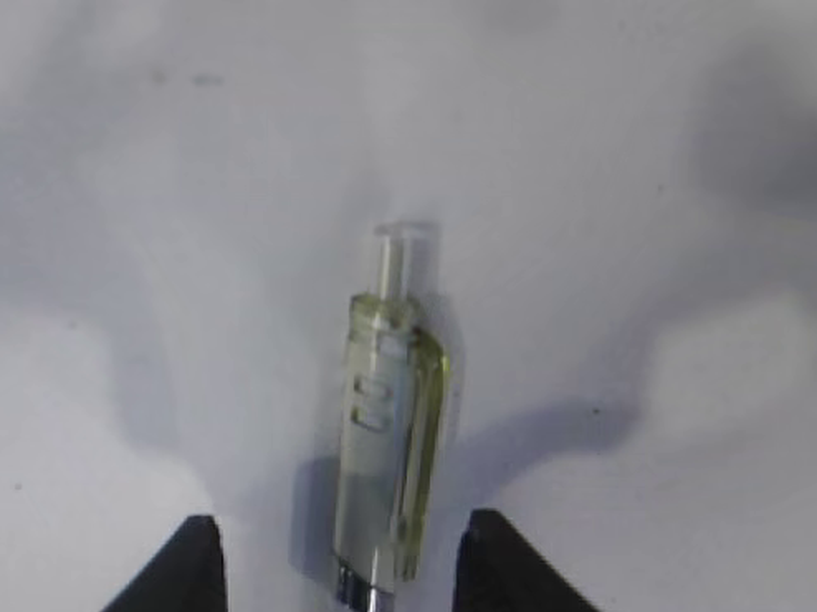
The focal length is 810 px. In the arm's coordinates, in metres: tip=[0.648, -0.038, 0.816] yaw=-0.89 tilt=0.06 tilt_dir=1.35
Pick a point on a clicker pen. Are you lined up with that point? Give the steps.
Clicker pen: pixel (377, 548)
Spot straight below the gripper: (337, 505)
Offset right in the picture ≈ 0.007 m
Offset up in the picture ≈ -0.007 m
Picture right, in the arm's axes = (cos(yaw), sin(yaw)) = (cos(-0.89), sin(-0.89)) = (0.629, -0.777)
Picture up, in the arm's axes = (-sin(yaw), cos(yaw)) = (0.777, 0.629)
Move = offset right × picture right + offset up × picture up = 0.007 × (0.629, -0.777) + (-0.007) × (0.777, 0.629) = (-0.001, -0.010) m
Goal = tip + move = (0.648, -0.038) + (-0.001, -0.010) = (0.647, -0.048) m
Length of the move = √((-0.001)² + (-0.010)²) = 0.010 m
Lined up (within 0.02 m)? 0.010 < 0.02, so yes
